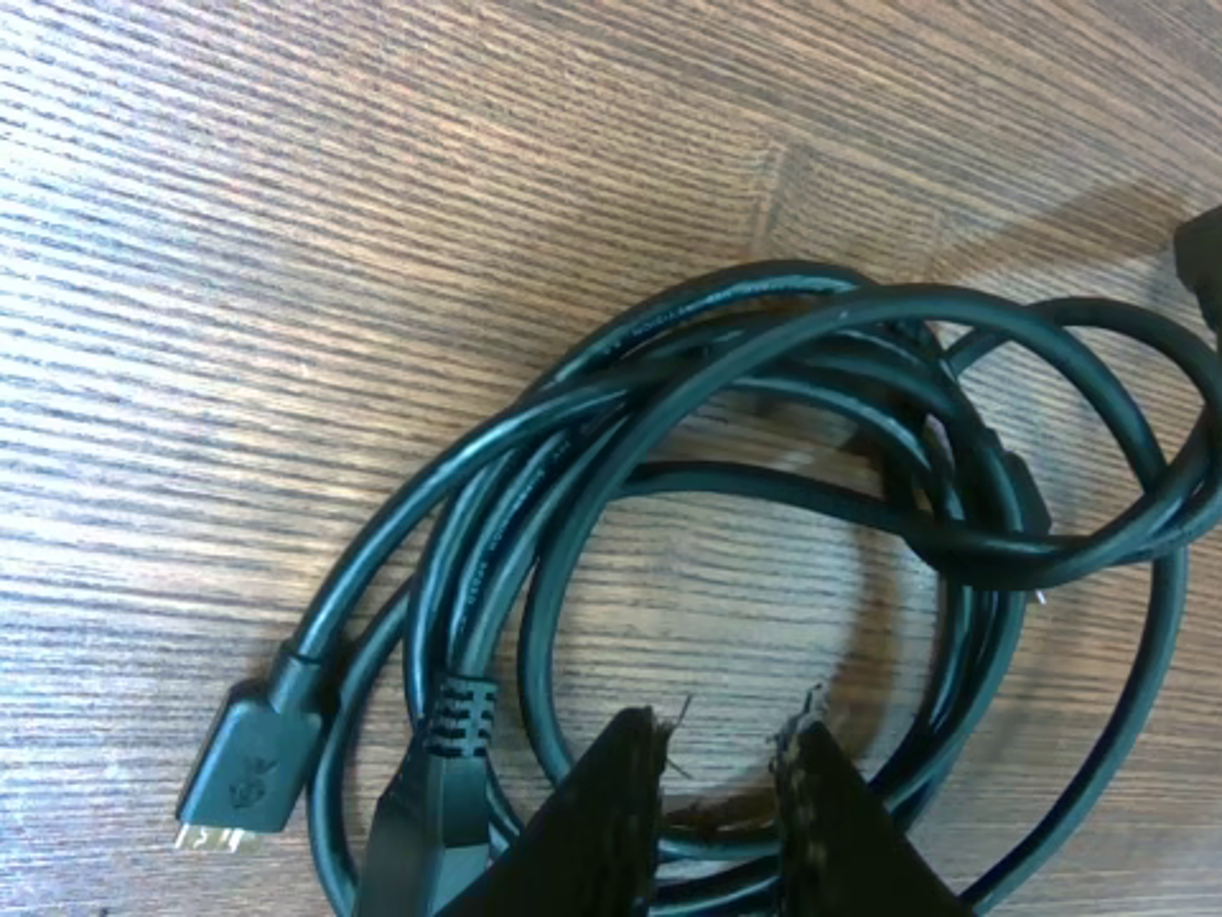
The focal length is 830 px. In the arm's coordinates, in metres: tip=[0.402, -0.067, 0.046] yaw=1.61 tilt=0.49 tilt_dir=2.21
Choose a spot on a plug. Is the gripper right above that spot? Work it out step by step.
Plug: pixel (255, 762)
Where the gripper would land: (590, 591)
Error right in the image ~ -0.054 m
Error up in the image ~ -0.016 m
Image right, in the arm's axes = (cos(yaw), sin(yaw)) = (cos(1.61), sin(1.61)) = (-0.039, 0.999)
Image up, in the arm's axes = (-sin(yaw), cos(yaw)) = (-0.999, -0.039)
Move = error right * image right + error up * image up = -0.054 * (-0.039, 0.999) + (-0.016) * (-0.999, -0.039) = (0.018, -0.053) m
Target = tip + move = (0.402, -0.067) + (0.018, -0.053) = (0.420, -0.120) m
Length of the move = sqrt(0.018**2 + (-0.053)**2) = 0.056 m
Lined up (within 0.02 m)? 0.056 >= 0.02, so no
